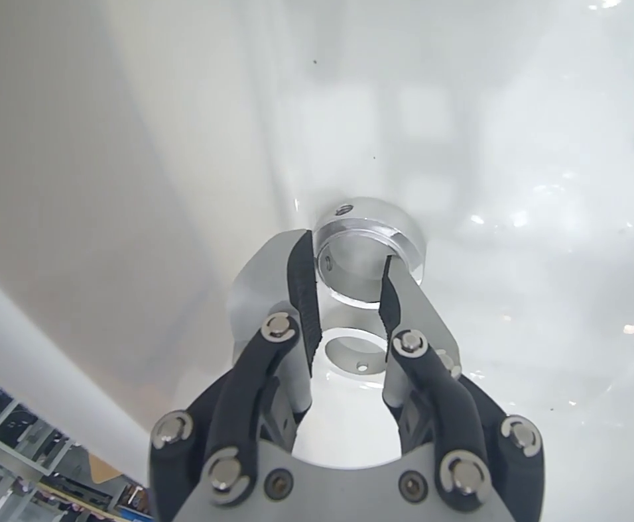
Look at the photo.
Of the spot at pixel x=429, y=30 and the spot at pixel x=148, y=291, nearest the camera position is the spot at pixel x=429, y=30.
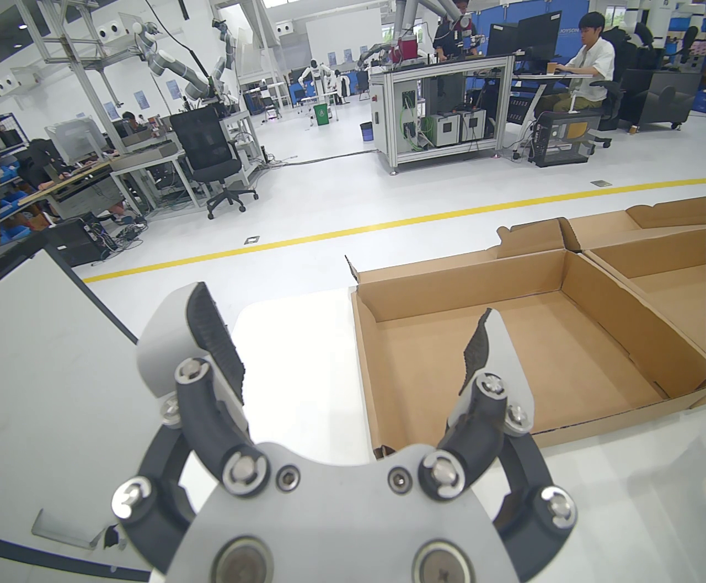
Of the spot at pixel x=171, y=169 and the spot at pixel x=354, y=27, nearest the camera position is the spot at pixel x=171, y=169.
